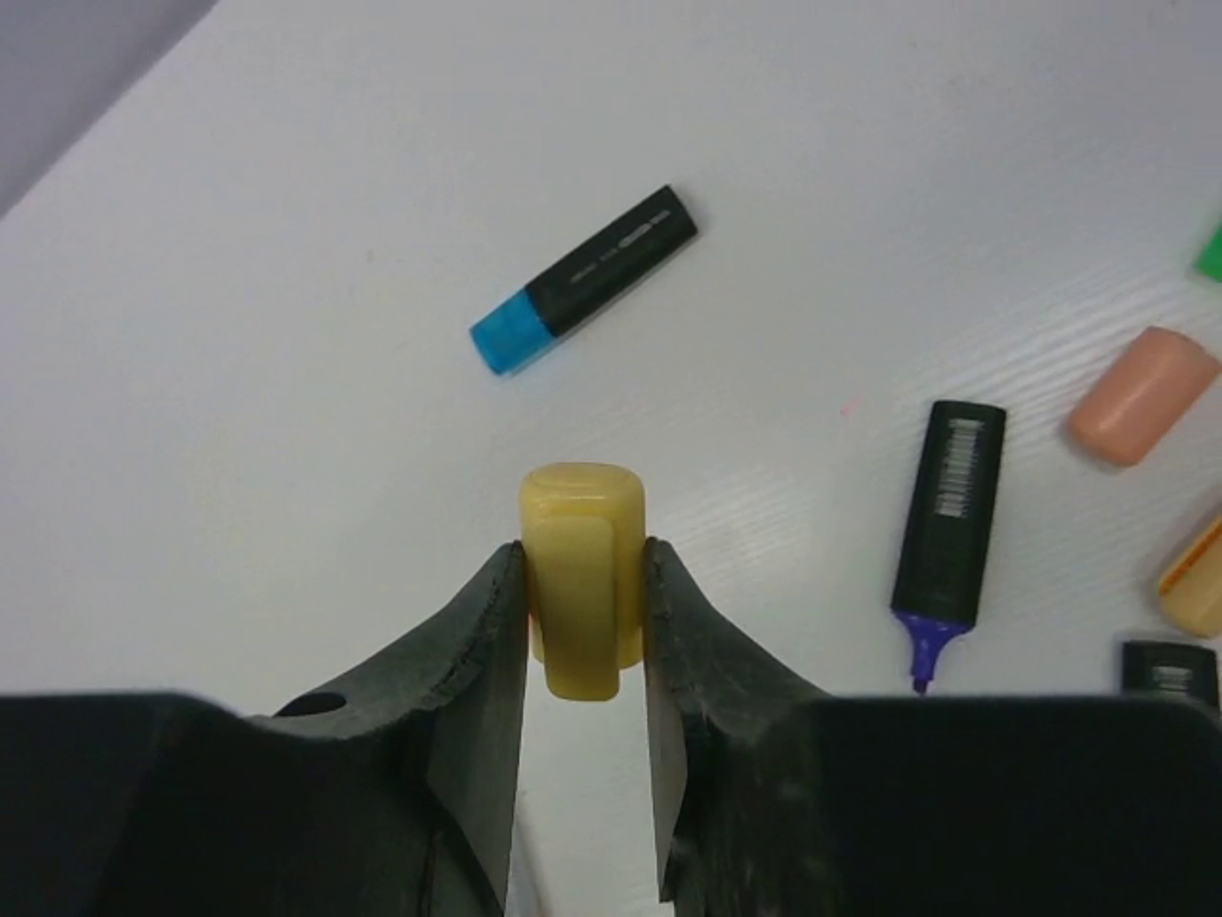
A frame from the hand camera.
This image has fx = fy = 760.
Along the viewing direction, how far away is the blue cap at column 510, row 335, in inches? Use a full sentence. The z-distance from the camera to the blue cap at column 510, row 335 is 12.4 in.
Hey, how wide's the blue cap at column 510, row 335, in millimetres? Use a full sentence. The estimated width of the blue cap at column 510, row 335 is 29 mm.
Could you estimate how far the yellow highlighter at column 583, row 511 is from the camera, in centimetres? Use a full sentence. In camera coordinates, the yellow highlighter at column 583, row 511 has a depth of 13.1 cm.
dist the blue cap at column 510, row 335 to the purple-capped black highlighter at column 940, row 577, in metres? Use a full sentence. The actual distance between the blue cap at column 510, row 335 and the purple-capped black highlighter at column 940, row 577 is close to 0.189 m.
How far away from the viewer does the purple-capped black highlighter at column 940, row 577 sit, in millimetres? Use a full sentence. In camera coordinates, the purple-capped black highlighter at column 940, row 577 has a depth of 247 mm.
